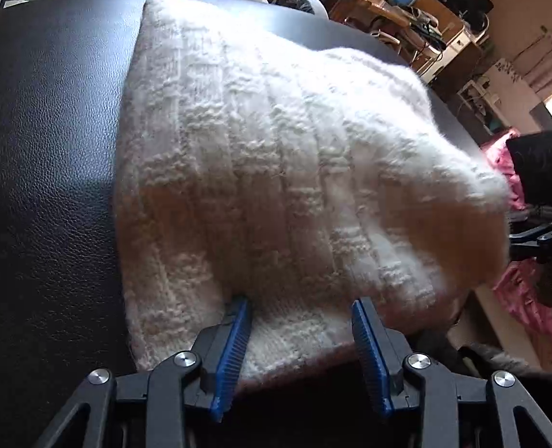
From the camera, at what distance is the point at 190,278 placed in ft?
0.372

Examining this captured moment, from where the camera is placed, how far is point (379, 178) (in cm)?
13.2

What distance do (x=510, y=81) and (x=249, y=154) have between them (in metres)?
3.033

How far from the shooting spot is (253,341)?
0.114m

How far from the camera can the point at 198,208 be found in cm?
11.2

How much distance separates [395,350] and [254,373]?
0.186ft

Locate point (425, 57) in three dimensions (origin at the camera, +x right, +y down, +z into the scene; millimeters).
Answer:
(896, -1032, 1439)

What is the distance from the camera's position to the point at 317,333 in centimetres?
12.1

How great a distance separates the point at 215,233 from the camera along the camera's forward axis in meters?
0.115

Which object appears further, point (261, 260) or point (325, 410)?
point (325, 410)

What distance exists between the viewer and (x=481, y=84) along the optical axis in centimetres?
200.7

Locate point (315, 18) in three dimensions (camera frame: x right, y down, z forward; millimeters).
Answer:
(72, -420, 495)

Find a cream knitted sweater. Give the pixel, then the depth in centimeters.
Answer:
[282,185], 11.7 centimeters

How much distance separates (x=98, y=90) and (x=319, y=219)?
210 mm

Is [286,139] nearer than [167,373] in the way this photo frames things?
No

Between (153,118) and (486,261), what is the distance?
19.3 cm

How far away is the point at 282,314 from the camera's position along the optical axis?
0.401ft

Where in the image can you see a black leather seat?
[31, 156]
